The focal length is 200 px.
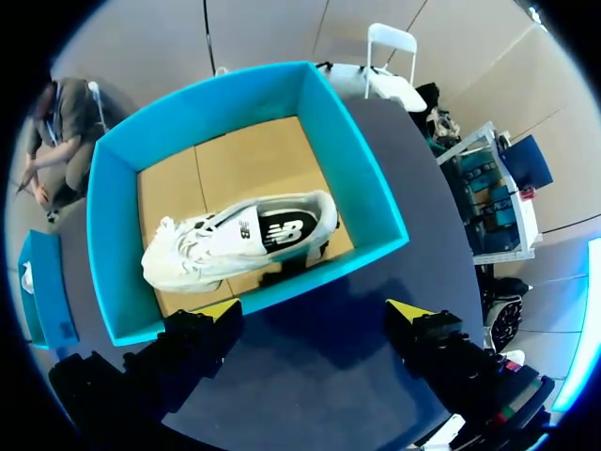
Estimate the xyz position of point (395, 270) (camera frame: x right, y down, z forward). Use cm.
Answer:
(15.1, 7.2, 33.9)

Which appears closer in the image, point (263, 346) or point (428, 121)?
point (263, 346)

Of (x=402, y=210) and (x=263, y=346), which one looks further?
(x=402, y=210)

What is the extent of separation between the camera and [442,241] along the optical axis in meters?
0.375

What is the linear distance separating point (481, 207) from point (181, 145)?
1.497 metres

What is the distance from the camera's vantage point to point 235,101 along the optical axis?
9.83 inches

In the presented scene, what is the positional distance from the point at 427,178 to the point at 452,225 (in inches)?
5.00

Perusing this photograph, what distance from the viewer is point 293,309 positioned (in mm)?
294

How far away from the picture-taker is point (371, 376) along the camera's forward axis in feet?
0.960

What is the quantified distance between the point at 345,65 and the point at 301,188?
2.102 m

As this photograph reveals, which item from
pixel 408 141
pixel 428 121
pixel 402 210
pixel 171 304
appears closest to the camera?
pixel 171 304

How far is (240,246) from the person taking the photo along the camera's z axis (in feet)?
0.632

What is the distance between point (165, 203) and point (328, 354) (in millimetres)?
384

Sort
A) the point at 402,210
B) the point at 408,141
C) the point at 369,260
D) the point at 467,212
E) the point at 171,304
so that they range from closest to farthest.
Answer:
the point at 369,260
the point at 171,304
the point at 402,210
the point at 408,141
the point at 467,212

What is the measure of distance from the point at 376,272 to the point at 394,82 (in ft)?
4.442

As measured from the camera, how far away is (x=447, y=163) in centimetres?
109.9

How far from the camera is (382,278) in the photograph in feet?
1.086

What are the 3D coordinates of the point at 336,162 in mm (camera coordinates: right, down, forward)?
(34, -102, 278)

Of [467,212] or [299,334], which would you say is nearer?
[299,334]

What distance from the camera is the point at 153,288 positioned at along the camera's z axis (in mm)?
245

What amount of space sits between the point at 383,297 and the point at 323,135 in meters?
0.292

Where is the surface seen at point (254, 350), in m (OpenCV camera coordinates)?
(-0.097, 0.194, 0.268)

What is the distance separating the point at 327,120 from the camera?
0.831ft
